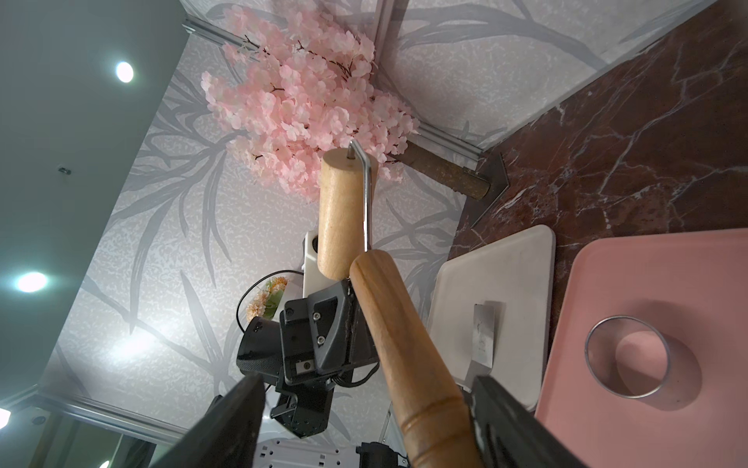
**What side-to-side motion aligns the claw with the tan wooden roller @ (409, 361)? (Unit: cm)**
Right 1.7cm.

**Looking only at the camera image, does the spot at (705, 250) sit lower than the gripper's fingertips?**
No.

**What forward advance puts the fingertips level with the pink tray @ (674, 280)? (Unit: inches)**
6.0in.

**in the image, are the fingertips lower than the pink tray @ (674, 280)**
Yes.

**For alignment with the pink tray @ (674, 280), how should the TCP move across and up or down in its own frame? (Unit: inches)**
Right 11.9in, down 2.5in.

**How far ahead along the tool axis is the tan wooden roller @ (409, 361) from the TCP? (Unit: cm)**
1.3cm.

